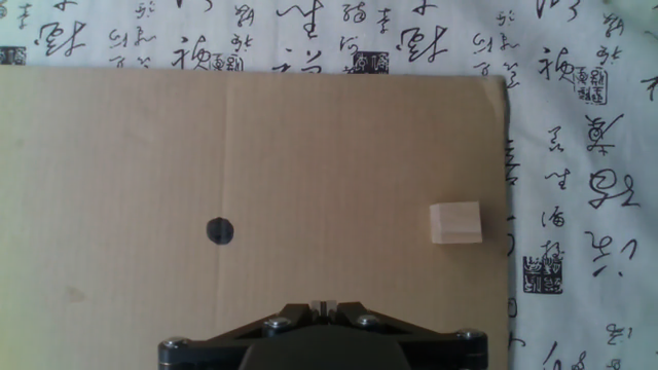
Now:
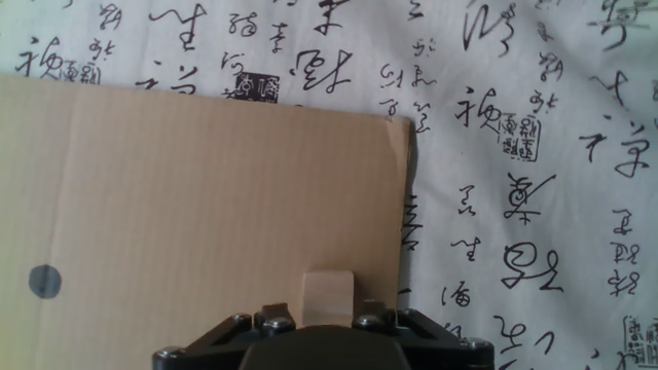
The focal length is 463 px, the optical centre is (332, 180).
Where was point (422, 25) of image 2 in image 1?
out of view
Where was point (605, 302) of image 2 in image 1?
out of view
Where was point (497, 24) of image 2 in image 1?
out of view
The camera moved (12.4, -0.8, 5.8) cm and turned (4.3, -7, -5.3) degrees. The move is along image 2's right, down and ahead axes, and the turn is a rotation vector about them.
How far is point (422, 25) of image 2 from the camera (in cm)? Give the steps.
In image 1: out of view, so can't triangulate
Depth by eye ≈ 32.4 cm
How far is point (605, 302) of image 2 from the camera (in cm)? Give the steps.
In image 1: out of view, so can't triangulate
Depth by eye ≈ 30.3 cm
